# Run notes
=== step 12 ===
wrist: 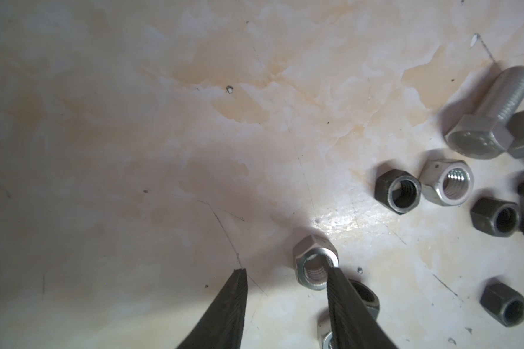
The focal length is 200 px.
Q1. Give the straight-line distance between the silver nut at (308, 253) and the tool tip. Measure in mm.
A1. Measured from the fingertips, the silver nut at (308, 253) is 20 mm away.

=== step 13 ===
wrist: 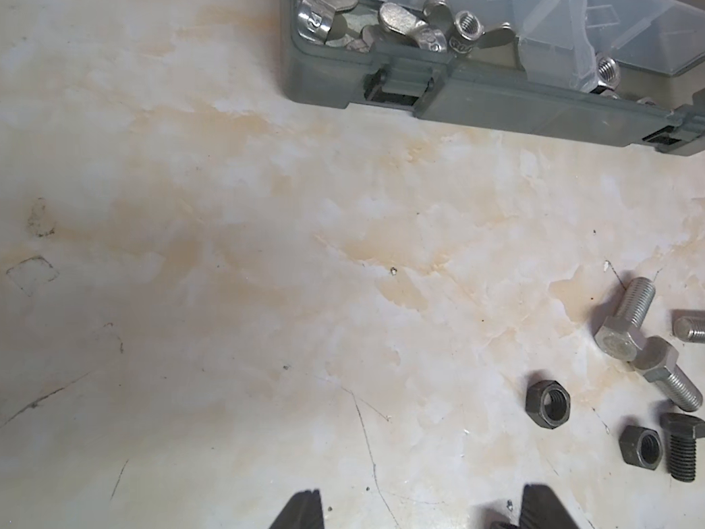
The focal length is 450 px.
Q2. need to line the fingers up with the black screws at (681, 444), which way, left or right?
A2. To bring the tool in line with the black screws at (681, 444), nudge it right.

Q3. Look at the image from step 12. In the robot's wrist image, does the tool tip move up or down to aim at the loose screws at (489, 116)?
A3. To face the loose screws at (489, 116) head-on, the arm should shift in its camera frame up.

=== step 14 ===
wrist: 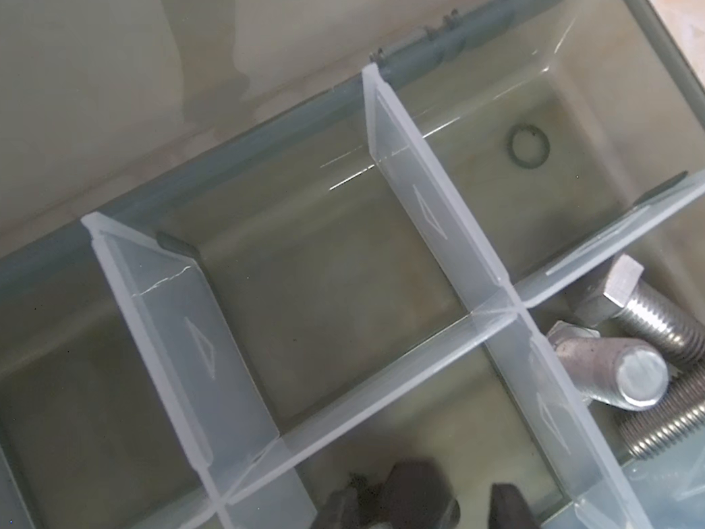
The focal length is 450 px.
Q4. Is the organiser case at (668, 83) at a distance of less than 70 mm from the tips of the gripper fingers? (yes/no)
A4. No

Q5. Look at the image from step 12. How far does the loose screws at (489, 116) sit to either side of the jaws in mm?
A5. For the fingers to line up with the loose screws at (489, 116), the hand should shift 106 mm to the right.

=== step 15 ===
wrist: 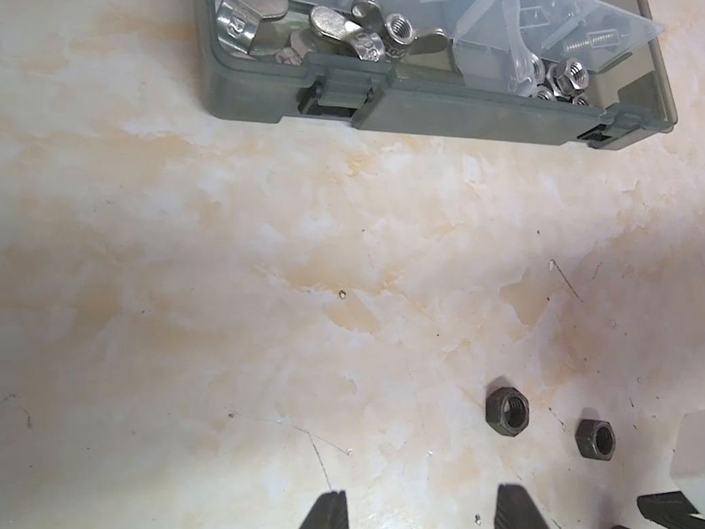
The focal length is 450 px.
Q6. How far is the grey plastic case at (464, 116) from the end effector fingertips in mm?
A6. Measured at the fingertips, my distance to the grey plastic case at (464, 116) is 184 mm.

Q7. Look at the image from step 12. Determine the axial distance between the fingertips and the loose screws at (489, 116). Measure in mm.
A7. Moving straight along its axis, the tool tip reaches the level of the loose screws at (489, 116) after 39 mm.

